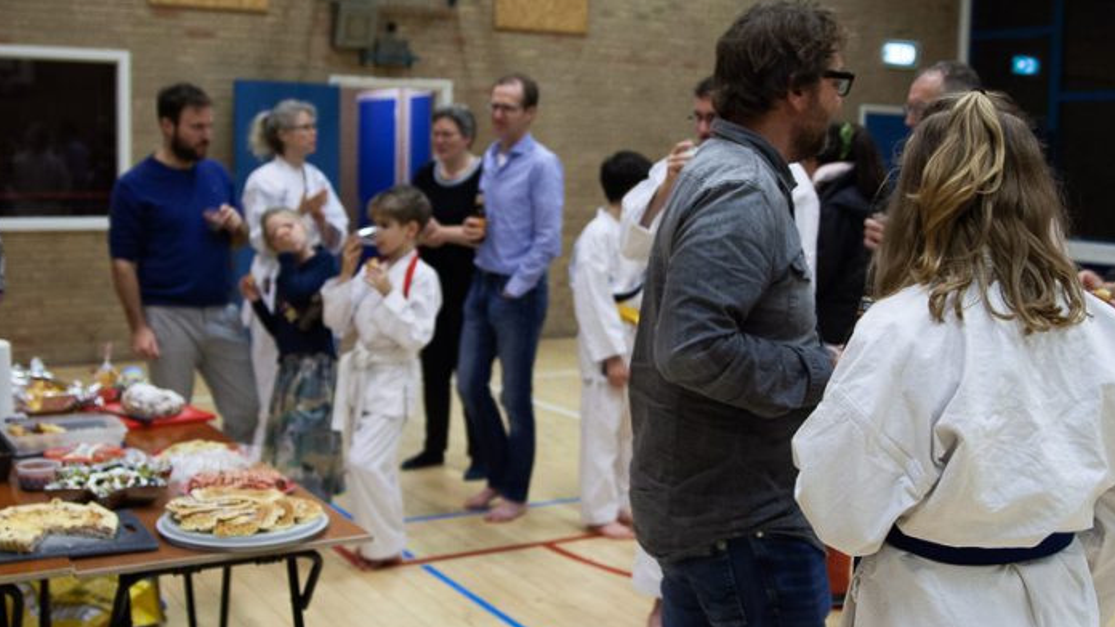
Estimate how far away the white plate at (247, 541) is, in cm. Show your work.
Edges: (156, 531), (327, 527)
Actual span ≈ 35.6 cm
Span in the image = √((327 − 156)² + (531 − 527)²) = 171 px
Focal length ≈ 1240 px
Distance = focal length × actual span ÷ span in the image = 1240 × 35.6 ÷ 171 = 258.2 cm
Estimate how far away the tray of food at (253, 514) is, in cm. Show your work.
Edges: (156, 520), (330, 520)
Actual span ≈ 37.3 cm
Span in the image = 330 − 156 = 174 px
Distance = focal length × actual span ÷ span in the image = 1240 × 37.3 ÷ 174 = 265.8 cm
